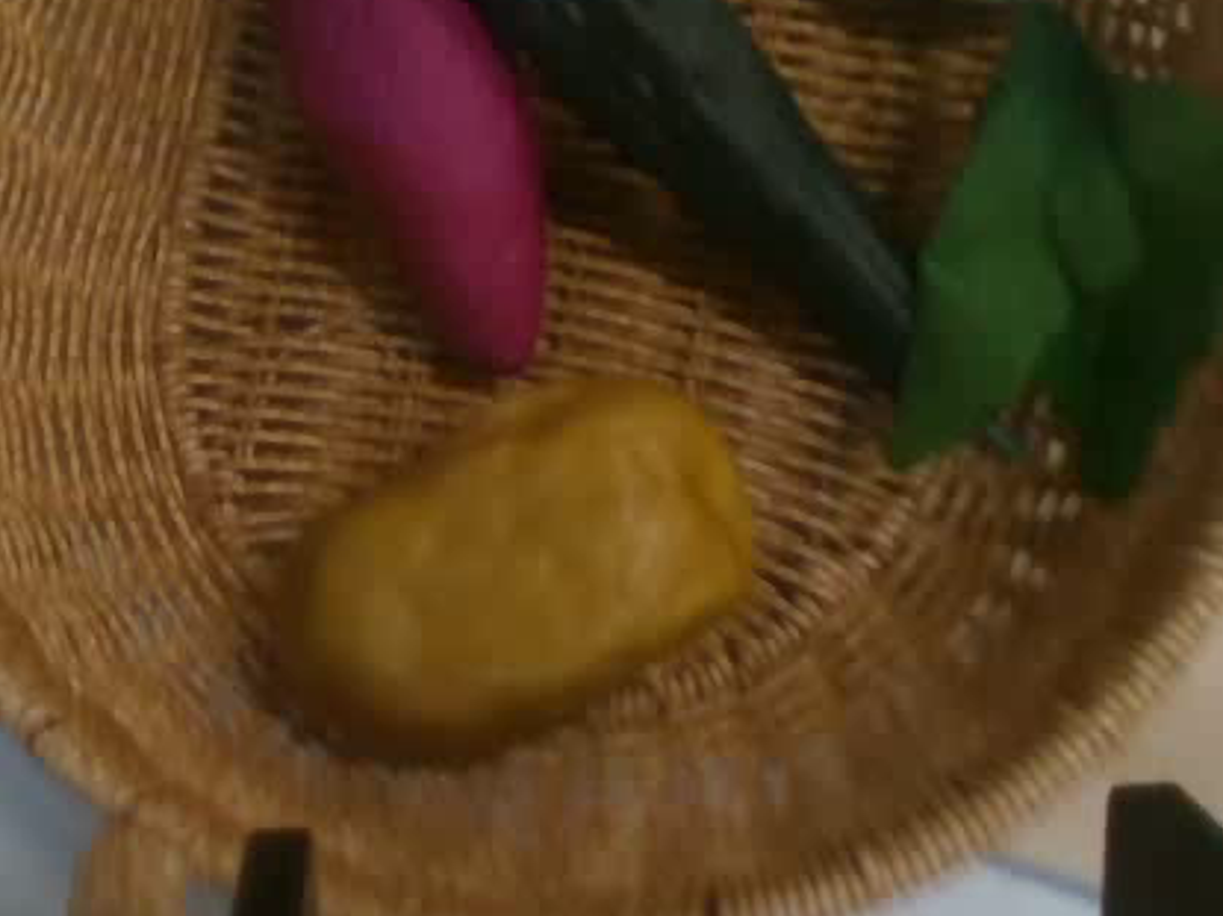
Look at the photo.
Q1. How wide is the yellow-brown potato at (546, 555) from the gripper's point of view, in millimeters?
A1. 52mm.

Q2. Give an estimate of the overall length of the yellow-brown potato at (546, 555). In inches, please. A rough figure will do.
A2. 4in.

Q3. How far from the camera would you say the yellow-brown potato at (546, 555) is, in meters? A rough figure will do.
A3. 0.32m.

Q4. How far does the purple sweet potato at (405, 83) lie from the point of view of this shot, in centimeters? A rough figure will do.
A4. 33cm.

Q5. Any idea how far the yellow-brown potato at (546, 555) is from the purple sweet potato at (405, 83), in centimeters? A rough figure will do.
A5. 9cm.

